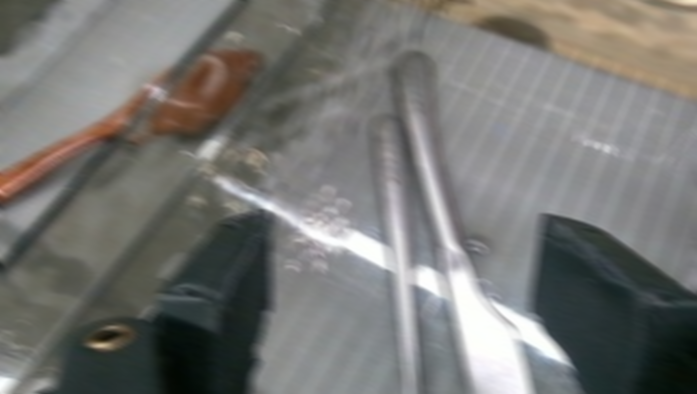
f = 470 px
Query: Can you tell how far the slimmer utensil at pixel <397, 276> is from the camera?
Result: 18.7 cm
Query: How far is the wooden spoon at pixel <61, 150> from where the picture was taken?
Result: 22.1 cm
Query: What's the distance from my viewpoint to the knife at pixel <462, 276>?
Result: 18.2 cm
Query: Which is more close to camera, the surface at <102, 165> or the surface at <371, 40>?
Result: the surface at <102, 165>
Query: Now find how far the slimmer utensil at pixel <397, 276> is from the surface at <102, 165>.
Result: 11.1 cm
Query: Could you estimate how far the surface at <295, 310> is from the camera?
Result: 18.6 cm
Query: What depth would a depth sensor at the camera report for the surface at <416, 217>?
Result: 19.9 cm
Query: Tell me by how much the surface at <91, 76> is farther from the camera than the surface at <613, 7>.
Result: 5.1 cm
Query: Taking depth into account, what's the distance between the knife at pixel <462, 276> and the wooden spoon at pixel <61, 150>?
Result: 19.0 cm
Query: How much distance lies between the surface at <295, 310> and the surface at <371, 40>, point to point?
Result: 11.8 cm
